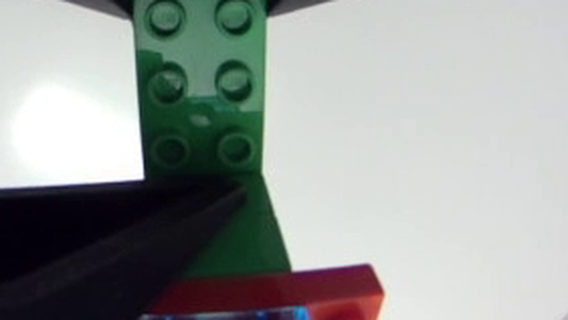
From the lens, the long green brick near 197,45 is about 9.9 cm away.
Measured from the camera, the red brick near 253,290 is 7.2 cm away.
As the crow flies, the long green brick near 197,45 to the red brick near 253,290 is 5.6 cm.
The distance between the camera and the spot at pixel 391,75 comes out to 29.2 cm.
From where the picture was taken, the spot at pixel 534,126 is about 33.8 cm away.
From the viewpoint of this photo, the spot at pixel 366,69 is 28.7 cm away.
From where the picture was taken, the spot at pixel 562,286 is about 47.0 cm away.
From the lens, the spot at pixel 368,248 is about 36.4 cm away.
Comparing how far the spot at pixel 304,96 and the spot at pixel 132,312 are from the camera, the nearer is the spot at pixel 132,312.
